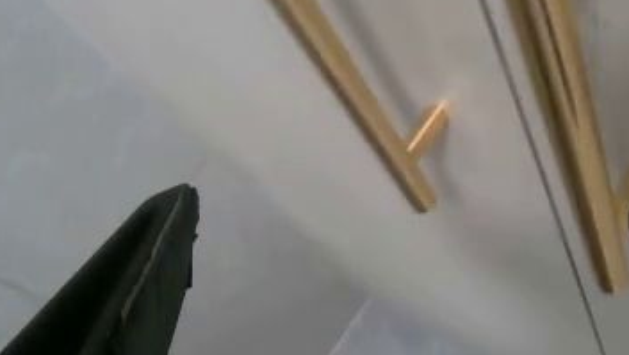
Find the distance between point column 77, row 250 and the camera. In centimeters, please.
57.0 centimeters
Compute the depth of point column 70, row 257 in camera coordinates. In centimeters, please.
56.8 centimeters
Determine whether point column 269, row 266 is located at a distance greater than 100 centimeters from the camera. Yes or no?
No
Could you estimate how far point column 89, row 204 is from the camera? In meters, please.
0.563 meters
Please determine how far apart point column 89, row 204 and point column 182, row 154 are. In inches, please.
3.7 inches
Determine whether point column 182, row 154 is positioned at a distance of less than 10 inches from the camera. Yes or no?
No
